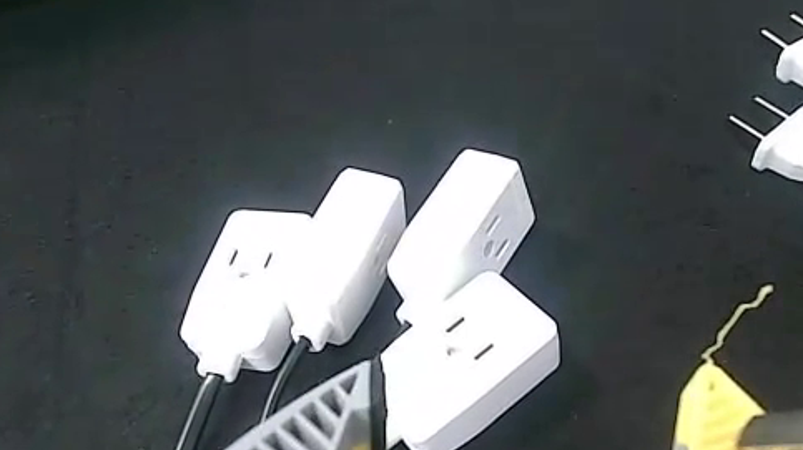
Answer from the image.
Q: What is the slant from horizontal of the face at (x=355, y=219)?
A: 0 degrees.
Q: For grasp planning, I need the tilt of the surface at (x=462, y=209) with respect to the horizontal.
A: 1 degree.
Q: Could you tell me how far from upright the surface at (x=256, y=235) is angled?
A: 86 degrees.
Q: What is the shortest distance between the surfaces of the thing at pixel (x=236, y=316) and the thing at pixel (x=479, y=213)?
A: 0.034 m.
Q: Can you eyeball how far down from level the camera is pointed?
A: 45 degrees.
